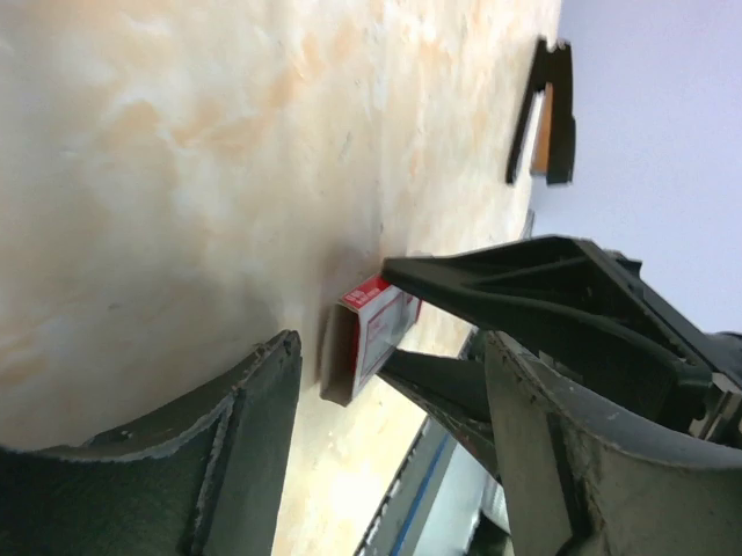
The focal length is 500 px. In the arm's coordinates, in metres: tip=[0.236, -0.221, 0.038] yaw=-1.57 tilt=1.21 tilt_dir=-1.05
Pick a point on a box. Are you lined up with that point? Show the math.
Box: pixel (375, 313)
Where the gripper would land if it went straight down: (295, 321)
Offset right in the picture ≈ 0.030 m
Offset up in the picture ≈ -0.007 m
Picture right, in the arm's axes = (cos(yaw), sin(yaw)) = (cos(-1.57), sin(-1.57)) = (0.001, -1.000)
Picture up, in the arm's axes = (-sin(yaw), cos(yaw)) = (1.000, 0.001)
Move = offset right × picture right + offset up × picture up = 0.030 × (0.001, -1.000) + (-0.007) × (1.000, 0.001) = (-0.007, -0.030) m
New position = tip + move = (0.236, -0.221) + (-0.007, -0.030) = (0.229, -0.251) m
Distance to move = √((-0.007)² + (-0.030)²) = 0.031 m
Lined up (within 0.02 m)? 0.031 ≥ 0.02, so no
